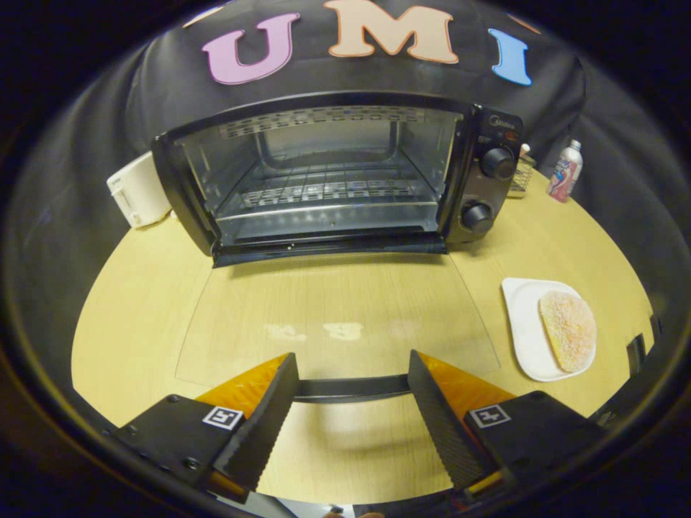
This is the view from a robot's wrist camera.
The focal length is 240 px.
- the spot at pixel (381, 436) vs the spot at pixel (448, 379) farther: The spot at pixel (381, 436)
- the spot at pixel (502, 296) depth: 223 mm
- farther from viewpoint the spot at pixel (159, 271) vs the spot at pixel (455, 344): The spot at pixel (159, 271)
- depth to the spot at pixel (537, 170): 605 mm
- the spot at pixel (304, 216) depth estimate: 255 mm
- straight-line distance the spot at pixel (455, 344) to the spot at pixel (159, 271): 394 mm
